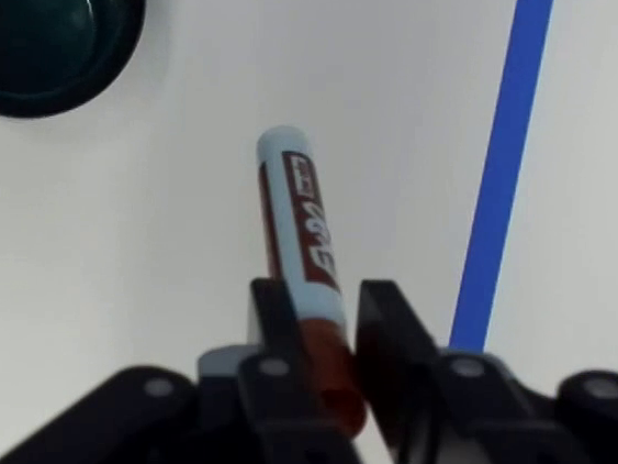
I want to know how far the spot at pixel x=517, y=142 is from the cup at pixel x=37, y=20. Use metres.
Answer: 0.288 metres
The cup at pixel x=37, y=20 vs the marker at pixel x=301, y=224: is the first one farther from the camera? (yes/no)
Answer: yes
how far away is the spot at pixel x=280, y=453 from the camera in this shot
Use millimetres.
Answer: 98 millimetres
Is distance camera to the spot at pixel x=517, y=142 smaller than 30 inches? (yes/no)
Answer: yes
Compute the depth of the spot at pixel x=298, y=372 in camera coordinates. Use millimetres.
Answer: 128 millimetres
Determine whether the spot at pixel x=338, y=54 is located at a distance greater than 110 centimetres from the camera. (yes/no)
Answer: no
